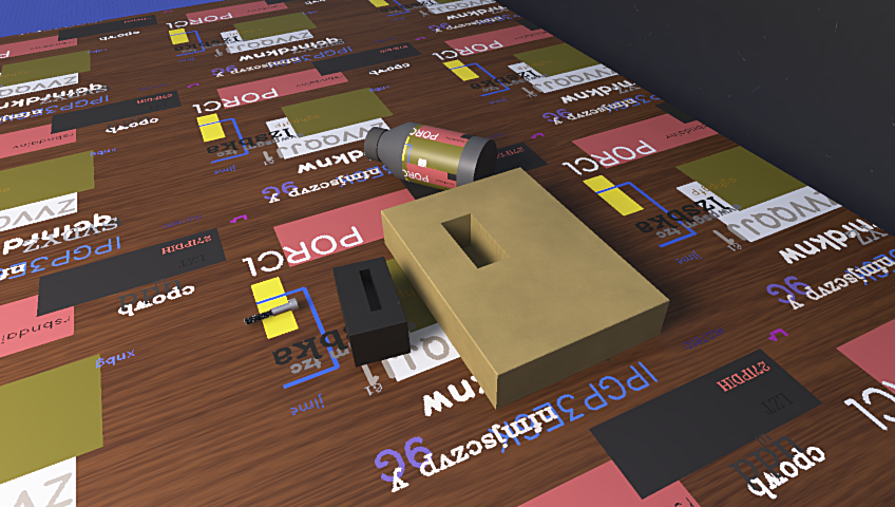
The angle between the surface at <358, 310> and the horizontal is 0°.
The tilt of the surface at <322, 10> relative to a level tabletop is 0°.
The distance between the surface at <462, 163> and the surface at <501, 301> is 6.0 in.
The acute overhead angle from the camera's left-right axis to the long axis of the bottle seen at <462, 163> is 26°.
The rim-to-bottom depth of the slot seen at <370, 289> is 0.3 in.
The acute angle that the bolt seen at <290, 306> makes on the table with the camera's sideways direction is 27°.
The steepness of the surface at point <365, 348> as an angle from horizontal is 90°.
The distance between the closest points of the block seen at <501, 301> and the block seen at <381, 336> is 0.7 in.
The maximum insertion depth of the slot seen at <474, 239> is 1.2 in.
